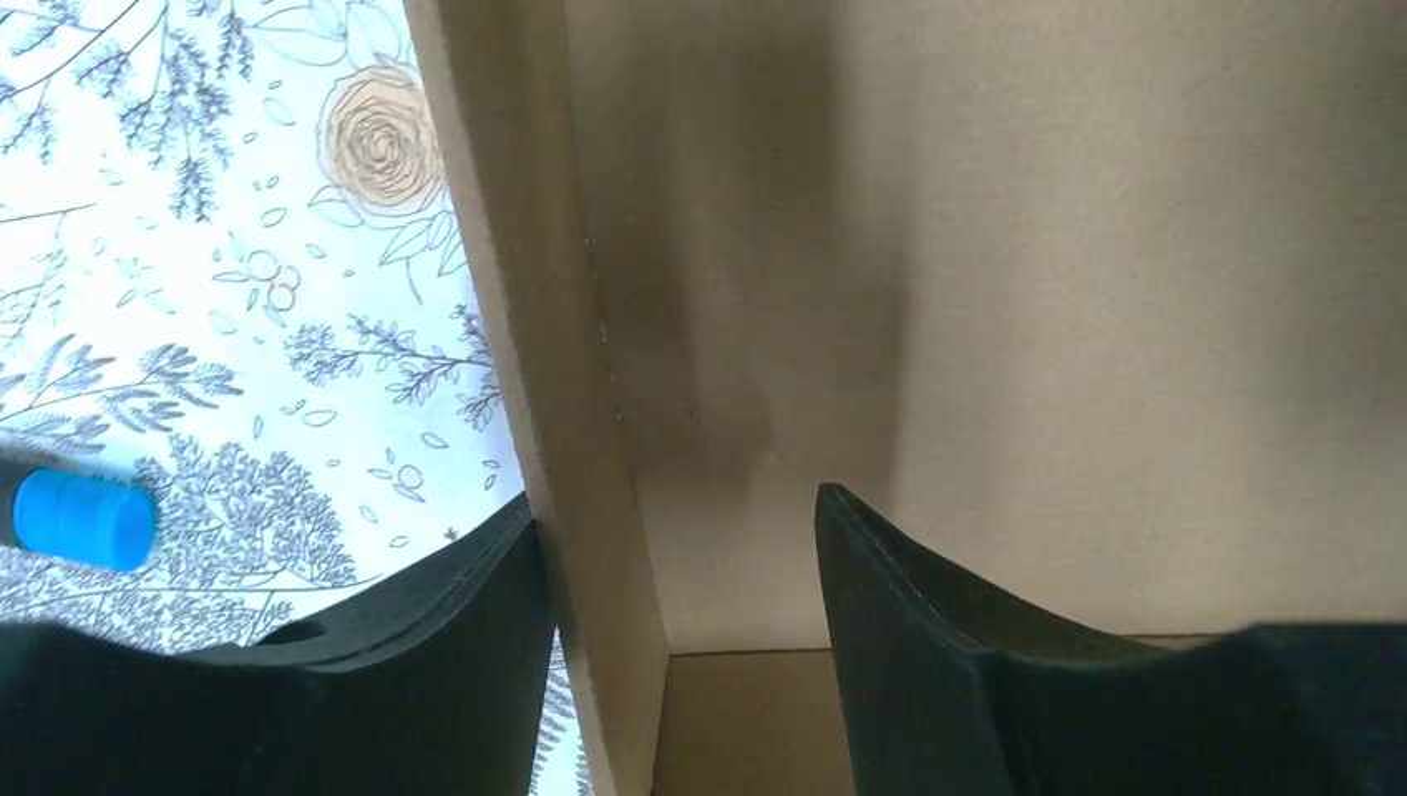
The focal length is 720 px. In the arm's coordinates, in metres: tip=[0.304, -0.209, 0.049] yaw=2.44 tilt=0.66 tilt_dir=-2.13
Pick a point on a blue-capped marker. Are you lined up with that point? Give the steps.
Blue-capped marker: at (75, 518)
Going straight down, the gripper lands at: (712, 453)
Error right in the picture ~ -0.190 m
Error up in the picture ~ -0.027 m
Picture right, in the arm's axes = (cos(yaw), sin(yaw)) = (cos(2.44), sin(2.44)) = (-0.764, 0.645)
Picture up, in the arm's axes = (-sin(yaw), cos(yaw)) = (-0.645, -0.764)
Move = error right * picture right + error up * picture up = -0.190 * (-0.764, 0.645) + (-0.027) * (-0.645, -0.764) = (0.163, -0.102) m
New position = tip + move = (0.304, -0.209) + (0.163, -0.102) = (0.467, -0.311) m
Length of the move = sqrt(0.163**2 + (-0.102)**2) = 0.192 m
Lined up (within 0.02 m)? 0.192 >= 0.02, so no
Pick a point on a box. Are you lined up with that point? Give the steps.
Box: at (954, 256)
Going straight down, the gripper lands at: (712, 453)
Error right in the picture ~ 0.054 m
Error up in the picture ~ 0.049 m
Picture right, in the arm's axes = (cos(yaw), sin(yaw)) = (cos(2.44), sin(2.44)) = (-0.764, 0.645)
Picture up, in the arm's axes = (-sin(yaw), cos(yaw)) = (-0.645, -0.764)
Move = error right * picture right + error up * picture up = 0.054 * (-0.764, 0.645) + 0.049 * (-0.645, -0.764) = (-0.073, -0.003) m
New position = tip + move = (0.304, -0.209) + (-0.073, -0.003) = (0.231, -0.212) m
Length of the move = sqrt((-0.073)**2 + (-0.003)**2) = 0.073 m
Lined up (within 0.02 m)? 0.073 >= 0.02, so no
